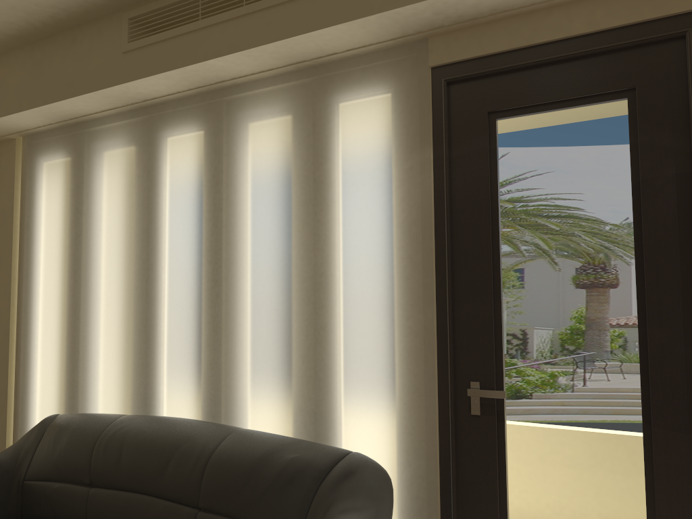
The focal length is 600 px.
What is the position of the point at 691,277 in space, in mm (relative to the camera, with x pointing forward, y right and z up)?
(2058, 1187, -62)

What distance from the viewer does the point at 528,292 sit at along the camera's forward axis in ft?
7.74

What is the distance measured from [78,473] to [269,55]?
7.08 ft

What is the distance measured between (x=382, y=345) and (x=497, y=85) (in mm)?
1179

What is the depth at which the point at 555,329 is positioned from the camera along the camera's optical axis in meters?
2.30

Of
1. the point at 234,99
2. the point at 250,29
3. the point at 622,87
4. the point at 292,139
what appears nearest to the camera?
the point at 622,87

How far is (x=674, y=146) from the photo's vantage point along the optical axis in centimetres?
211

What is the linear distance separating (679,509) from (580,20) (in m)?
1.78

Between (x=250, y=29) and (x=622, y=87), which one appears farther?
(x=250, y=29)

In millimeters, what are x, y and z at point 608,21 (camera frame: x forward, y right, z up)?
(2203, 965, 875)

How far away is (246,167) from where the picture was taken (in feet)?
9.86

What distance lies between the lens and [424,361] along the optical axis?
8.13 feet

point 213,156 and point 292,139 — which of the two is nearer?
point 292,139

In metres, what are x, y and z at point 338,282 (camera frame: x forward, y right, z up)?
(2.70, -0.04, -0.11)

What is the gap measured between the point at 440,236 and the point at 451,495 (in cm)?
104

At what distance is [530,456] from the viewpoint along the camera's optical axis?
91.2 inches

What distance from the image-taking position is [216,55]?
109 inches

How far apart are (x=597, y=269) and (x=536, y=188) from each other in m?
0.39

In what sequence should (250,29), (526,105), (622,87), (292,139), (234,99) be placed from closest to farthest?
(622,87) → (526,105) → (250,29) → (292,139) → (234,99)

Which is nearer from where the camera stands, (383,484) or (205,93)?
(383,484)

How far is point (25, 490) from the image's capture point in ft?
9.88

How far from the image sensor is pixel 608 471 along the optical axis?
2179 mm

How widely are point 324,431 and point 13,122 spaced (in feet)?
8.97
